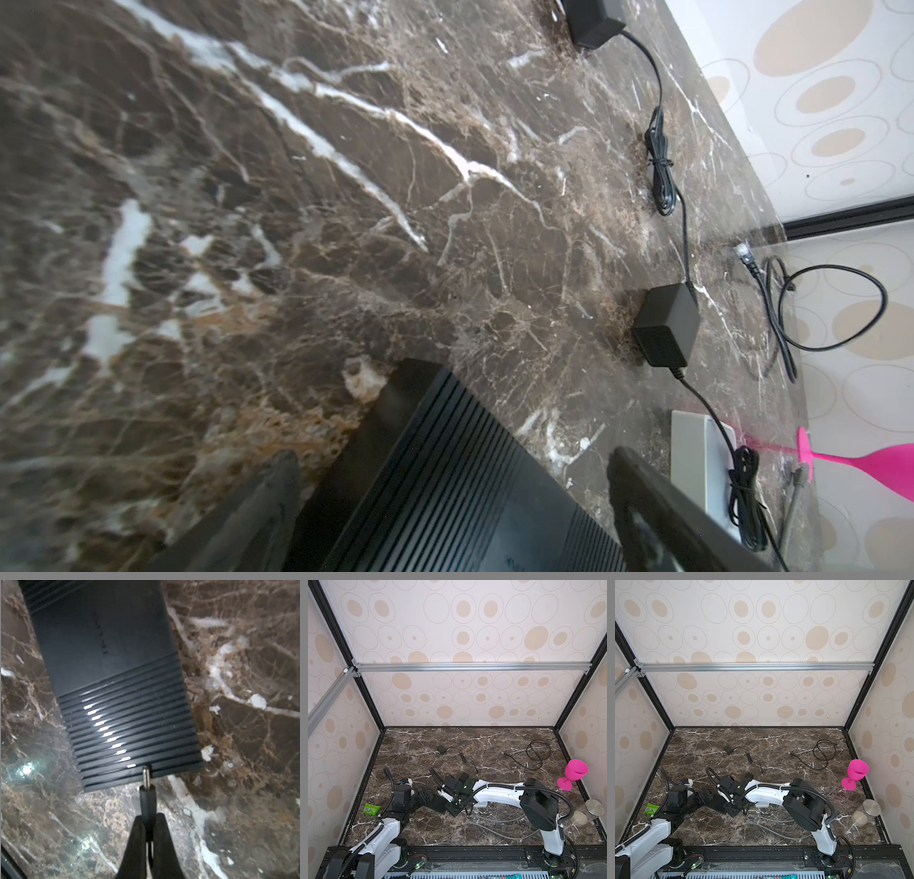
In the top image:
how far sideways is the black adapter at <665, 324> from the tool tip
right by 0.145 m
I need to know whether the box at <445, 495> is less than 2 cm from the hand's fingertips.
yes
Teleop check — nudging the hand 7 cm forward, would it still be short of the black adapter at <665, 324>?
yes
